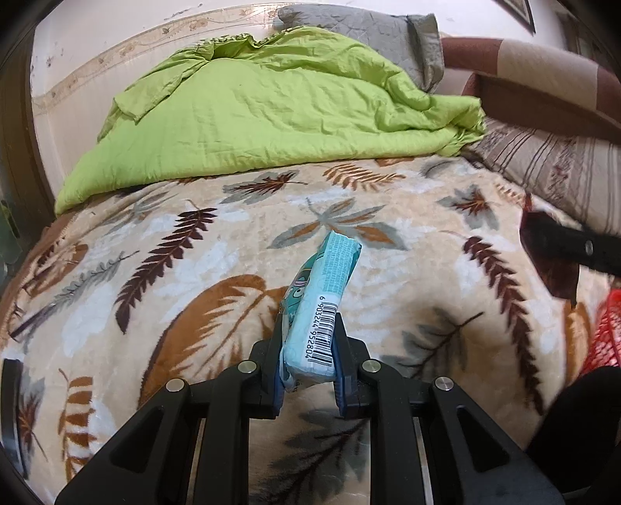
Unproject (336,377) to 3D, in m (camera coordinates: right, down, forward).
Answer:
(0.010, 0.042, 0.077)

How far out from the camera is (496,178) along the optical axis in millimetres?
447

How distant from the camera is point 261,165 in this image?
471 mm

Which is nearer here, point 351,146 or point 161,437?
point 161,437

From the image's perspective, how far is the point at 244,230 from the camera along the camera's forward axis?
11.44 inches

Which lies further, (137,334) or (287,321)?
(137,334)

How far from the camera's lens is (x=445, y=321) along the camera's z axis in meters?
0.167

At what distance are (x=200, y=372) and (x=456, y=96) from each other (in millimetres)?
803

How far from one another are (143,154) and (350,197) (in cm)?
46.3

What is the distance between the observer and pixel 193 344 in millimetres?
160

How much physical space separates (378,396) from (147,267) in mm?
264

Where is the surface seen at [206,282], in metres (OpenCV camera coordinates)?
(-0.100, 0.024, 0.217)

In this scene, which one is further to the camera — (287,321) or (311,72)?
(311,72)

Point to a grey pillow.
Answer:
[365,35]

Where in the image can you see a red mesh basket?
(605, 330)

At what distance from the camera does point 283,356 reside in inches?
3.29

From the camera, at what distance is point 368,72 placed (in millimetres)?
562

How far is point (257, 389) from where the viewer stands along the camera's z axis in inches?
2.80

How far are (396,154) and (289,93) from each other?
1.039 ft

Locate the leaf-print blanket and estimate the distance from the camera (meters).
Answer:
[186, 272], 0.229 meters

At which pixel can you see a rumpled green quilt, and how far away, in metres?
(264, 113), 0.492 metres

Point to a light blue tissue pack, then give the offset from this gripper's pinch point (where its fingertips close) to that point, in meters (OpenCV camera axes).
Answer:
(321, 306), offset (0.005, -0.015, -0.035)

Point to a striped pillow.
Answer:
[550,171]
